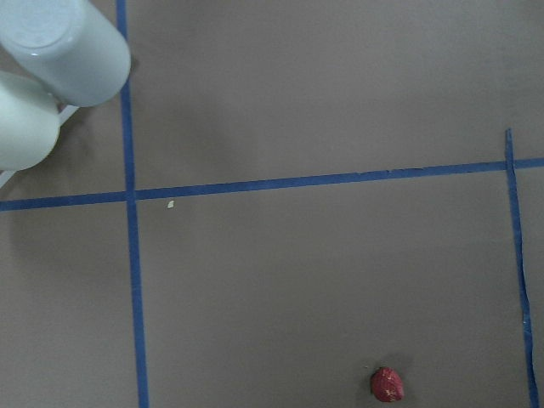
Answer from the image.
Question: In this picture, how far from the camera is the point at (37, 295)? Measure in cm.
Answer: 38.8 cm.

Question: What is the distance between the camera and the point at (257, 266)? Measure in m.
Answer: 0.403 m.

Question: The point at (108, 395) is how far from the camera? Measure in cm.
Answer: 38.7 cm.

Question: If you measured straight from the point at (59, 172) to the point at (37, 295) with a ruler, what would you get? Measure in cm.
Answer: 12.3 cm.

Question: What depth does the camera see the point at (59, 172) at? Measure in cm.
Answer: 39.5 cm.

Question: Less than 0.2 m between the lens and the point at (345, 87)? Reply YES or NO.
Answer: NO.

